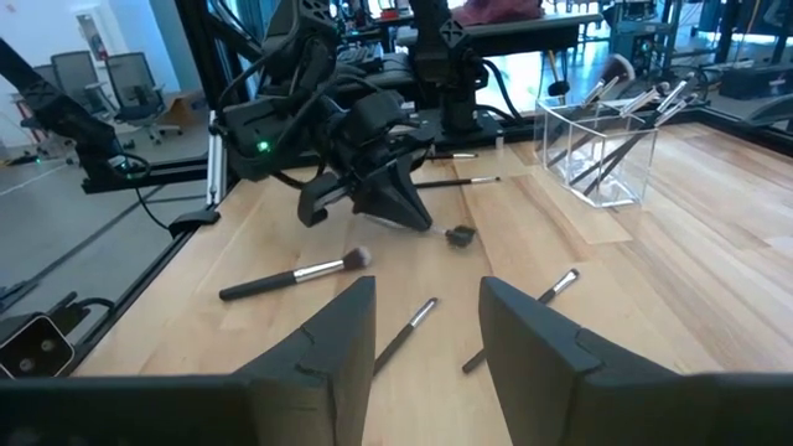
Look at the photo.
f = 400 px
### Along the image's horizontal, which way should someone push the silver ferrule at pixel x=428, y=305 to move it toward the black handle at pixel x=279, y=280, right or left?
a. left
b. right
a.

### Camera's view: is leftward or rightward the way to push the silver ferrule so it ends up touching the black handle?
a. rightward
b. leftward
b.

